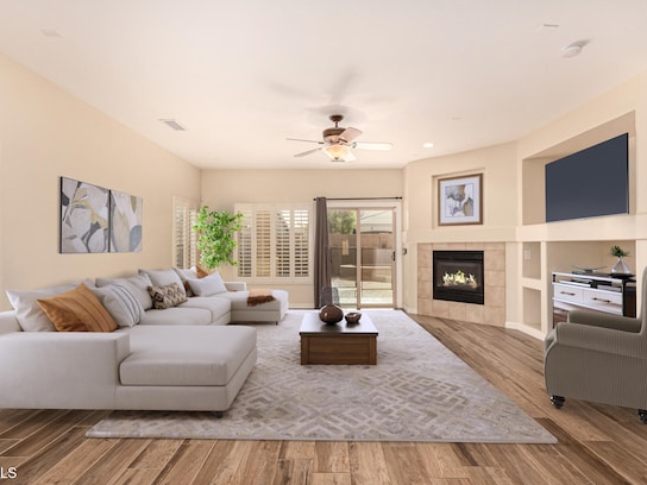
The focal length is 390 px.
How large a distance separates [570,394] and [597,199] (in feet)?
7.66

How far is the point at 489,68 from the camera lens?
11.5ft

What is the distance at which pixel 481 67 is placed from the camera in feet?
11.4

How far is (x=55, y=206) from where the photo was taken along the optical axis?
150 inches

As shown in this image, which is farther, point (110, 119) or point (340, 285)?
point (340, 285)

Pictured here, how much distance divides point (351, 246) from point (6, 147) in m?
5.90

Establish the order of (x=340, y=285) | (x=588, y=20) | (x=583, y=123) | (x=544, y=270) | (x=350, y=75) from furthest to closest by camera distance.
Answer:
(x=340, y=285) > (x=544, y=270) > (x=583, y=123) > (x=350, y=75) > (x=588, y=20)

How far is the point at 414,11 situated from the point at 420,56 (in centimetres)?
67

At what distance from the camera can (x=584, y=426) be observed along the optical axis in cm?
283

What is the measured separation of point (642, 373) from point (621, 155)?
2242 millimetres

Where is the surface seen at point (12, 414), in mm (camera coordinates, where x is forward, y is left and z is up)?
(2959, 2383, -1317)

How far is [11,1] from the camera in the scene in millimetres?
2446

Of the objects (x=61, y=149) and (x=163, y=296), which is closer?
(x=61, y=149)

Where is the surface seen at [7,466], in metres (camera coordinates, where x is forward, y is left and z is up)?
(2.25, 1.84, -1.31)

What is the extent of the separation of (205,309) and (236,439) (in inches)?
96.4

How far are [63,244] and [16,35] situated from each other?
190 cm

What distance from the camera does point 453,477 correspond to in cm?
220

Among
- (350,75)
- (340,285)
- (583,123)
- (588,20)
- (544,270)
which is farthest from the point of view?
(340,285)

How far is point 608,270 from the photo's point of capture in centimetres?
511

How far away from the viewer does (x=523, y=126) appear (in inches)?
210

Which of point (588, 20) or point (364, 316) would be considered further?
point (364, 316)

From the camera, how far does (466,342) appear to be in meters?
5.18

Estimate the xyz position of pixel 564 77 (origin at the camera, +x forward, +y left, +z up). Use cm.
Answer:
(375, -225, 154)
